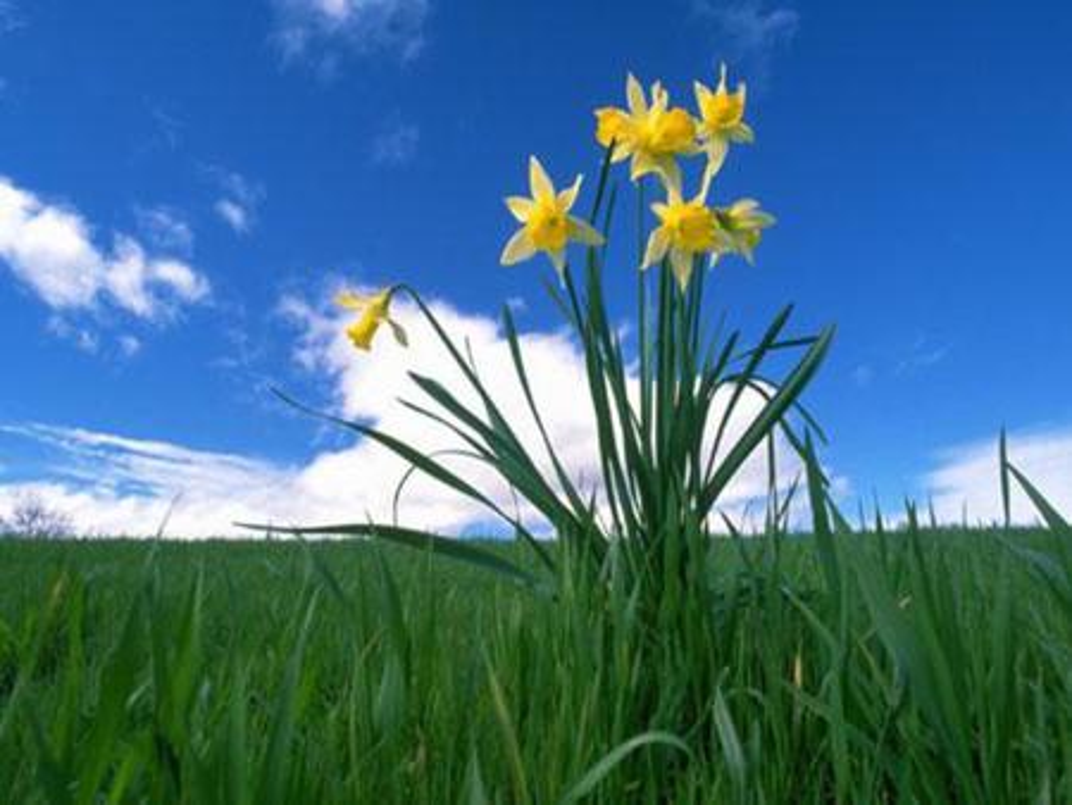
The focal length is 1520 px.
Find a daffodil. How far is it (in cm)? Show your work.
Pixel: (546, 220)
Opposite edges: (539, 160), (558, 272)
Span in pixels = sqrt((558 - 539)**2 + (272 - 160)**2) = 114 px
True span ~ 7.0 cm
Distance from the camera = focal length * true span / span in pixels = 1520 * 7.0 / 114 = 93.3 cm
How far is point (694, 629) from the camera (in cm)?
86.0
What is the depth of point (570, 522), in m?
0.970
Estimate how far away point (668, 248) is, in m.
0.934
